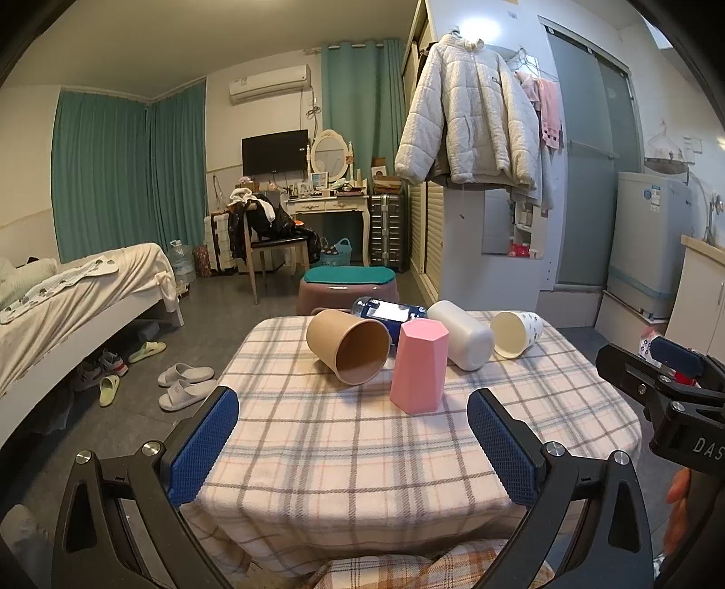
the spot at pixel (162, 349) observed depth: 1.347 m
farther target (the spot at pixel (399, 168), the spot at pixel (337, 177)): the spot at pixel (337, 177)
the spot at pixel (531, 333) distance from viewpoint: 0.356 m
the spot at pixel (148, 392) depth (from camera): 1.024 m
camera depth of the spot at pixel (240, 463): 0.234 m
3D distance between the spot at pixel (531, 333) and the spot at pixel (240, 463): 0.418 m
